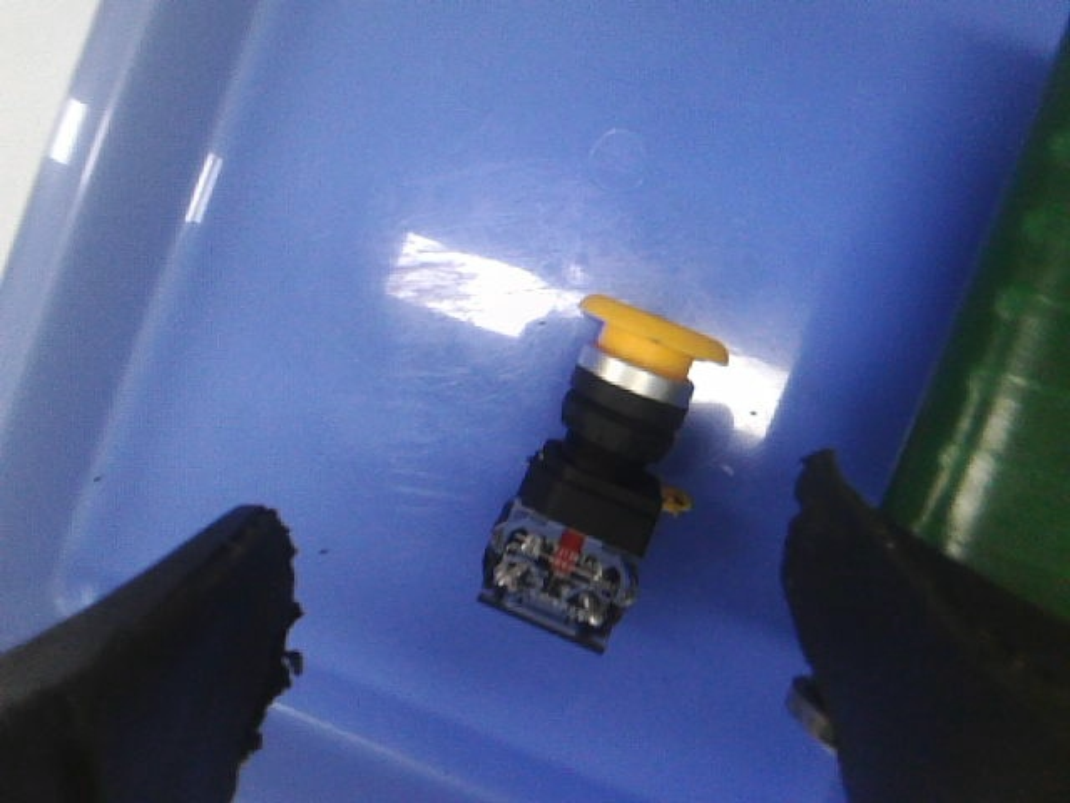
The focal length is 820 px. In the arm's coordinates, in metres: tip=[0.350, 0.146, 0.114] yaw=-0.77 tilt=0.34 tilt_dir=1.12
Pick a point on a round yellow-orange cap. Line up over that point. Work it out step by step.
Round yellow-orange cap: at (637, 335)
Spot straight below the gripper: (559, 502)
Gap right in the picture ≈ 0.016 m
Gap up in the picture ≈ 0.039 m
Picture right, in the arm's axes = (cos(yaw), sin(yaw)) = (cos(-0.77), sin(-0.77)) = (0.718, -0.696)
Picture up, in the arm's axes = (-sin(yaw), cos(yaw)) = (0.696, 0.718)
Move = gap right · picture right + gap up · picture up = 0.016 · (0.718, -0.696) + 0.039 · (0.696, 0.718) = (0.039, 0.017) m
Target = tip + move = (0.350, 0.146) + (0.039, 0.017) = (0.389, 0.163) m
Distance to move = √(0.039² + 0.017²) = 0.043 m
Lined up already (within 0.02 m)? 0.043 ≥ 0.02, so no
